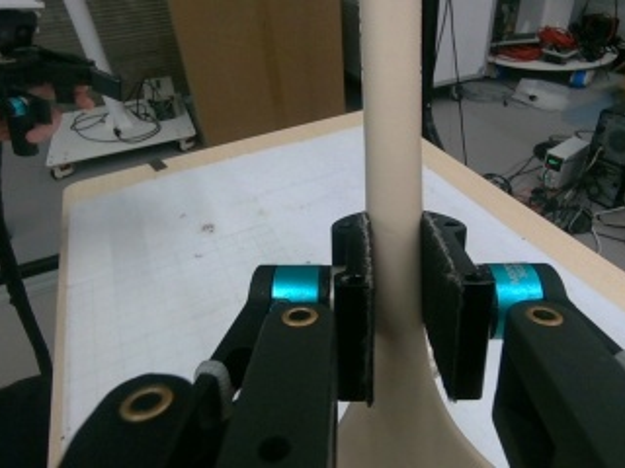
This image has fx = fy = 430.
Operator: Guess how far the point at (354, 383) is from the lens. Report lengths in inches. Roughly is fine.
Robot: It's 3 inches away.
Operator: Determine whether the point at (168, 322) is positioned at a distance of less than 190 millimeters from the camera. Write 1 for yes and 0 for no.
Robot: 0
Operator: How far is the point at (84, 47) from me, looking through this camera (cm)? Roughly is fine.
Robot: Approximately 205 centimeters.
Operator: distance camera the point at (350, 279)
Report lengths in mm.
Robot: About 77 millimeters.
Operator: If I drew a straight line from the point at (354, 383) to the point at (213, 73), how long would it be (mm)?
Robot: Roughly 2110 millimeters.
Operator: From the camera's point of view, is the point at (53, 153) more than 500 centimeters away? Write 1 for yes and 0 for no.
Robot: 0
